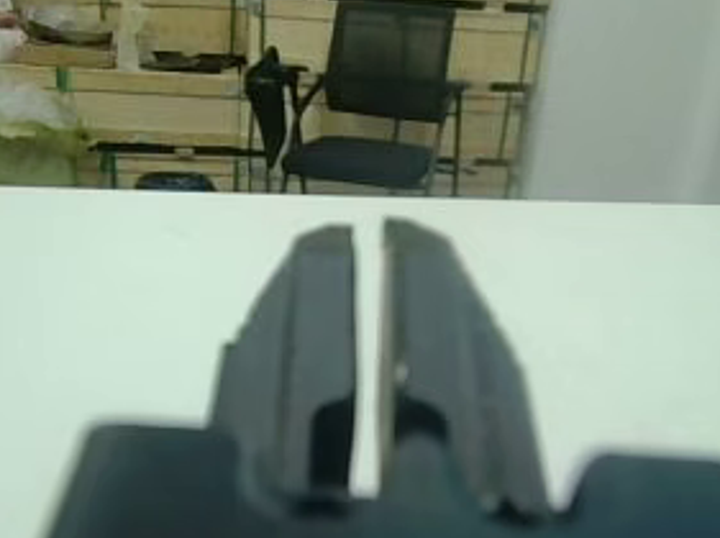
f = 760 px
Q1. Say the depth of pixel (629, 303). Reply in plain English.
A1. From the lens, pixel (629, 303) is about 0.49 meters away.

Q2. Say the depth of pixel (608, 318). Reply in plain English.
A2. From the lens, pixel (608, 318) is about 0.47 meters away.

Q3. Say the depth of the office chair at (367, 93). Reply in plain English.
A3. From the lens, the office chair at (367, 93) is about 2.17 meters away.

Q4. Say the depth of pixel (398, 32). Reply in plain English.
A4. From the lens, pixel (398, 32) is about 2.13 meters away.

